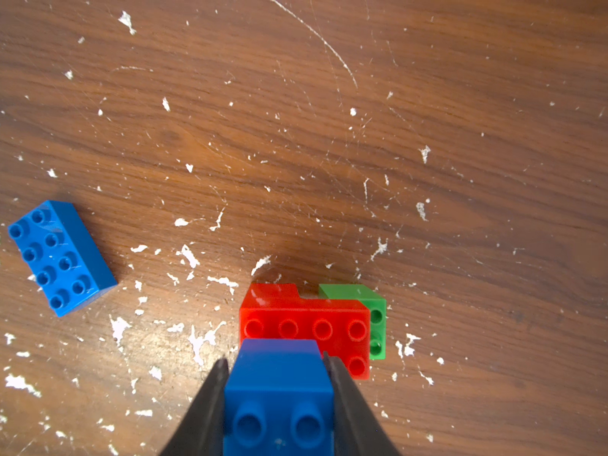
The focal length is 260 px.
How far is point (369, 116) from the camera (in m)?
0.180
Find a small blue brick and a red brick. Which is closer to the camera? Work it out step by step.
Small blue brick: pixel (277, 390), depth ≈ 7.2 cm
Red brick: pixel (303, 327), depth ≈ 12.3 cm
Compare the depths: 7.2 < 12.3
Closer: small blue brick
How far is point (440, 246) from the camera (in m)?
0.179
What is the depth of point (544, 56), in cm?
17.7
